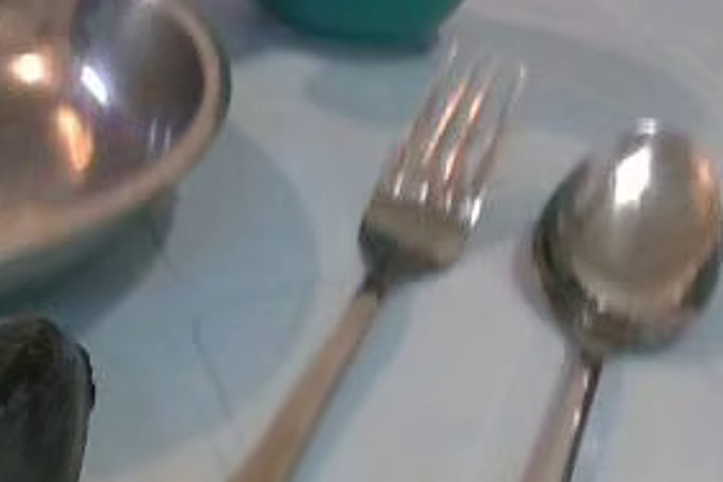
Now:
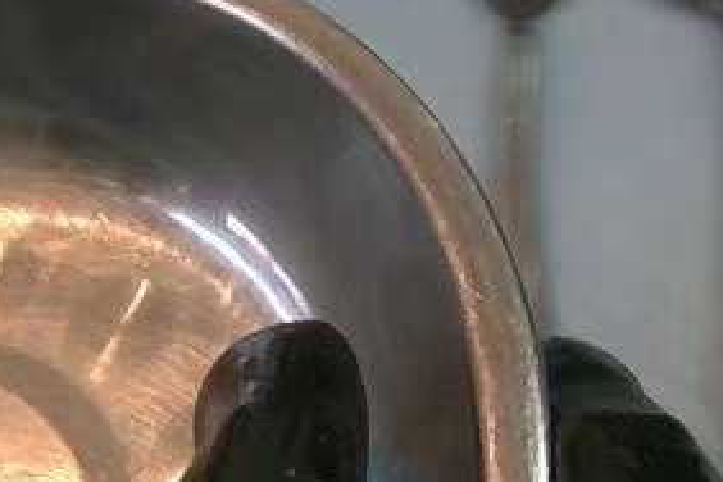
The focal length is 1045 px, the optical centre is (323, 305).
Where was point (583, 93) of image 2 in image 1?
[405, 372]
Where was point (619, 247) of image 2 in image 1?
out of view
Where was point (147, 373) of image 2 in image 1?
out of view
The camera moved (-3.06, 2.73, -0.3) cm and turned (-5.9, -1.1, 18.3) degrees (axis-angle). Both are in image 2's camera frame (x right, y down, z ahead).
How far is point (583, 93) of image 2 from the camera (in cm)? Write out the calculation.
Same point in image 1: (405, 372)
Lens distortion: small
Without the rotation = (405, 372) rotated by (5.9, 1.1, -18.3) degrees = (425, 234)
Shift in x = 425 - 583 = -158 px
Pixels from centre = 425 - 323 = 102 px
Depth = (focal length × move right - pixels from centre × move ahead) / shift = (1045 × (-3.06) - 102 × (-0.3)) / (-158) = (-3197.7 - (-30.6)) / (-158) = -3167.1 / (-158) = 20.0 cm
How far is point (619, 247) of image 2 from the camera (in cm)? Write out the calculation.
Same point in image 1: out of view, so can't triangulate
Depth by eye ≈ 16.6 cm
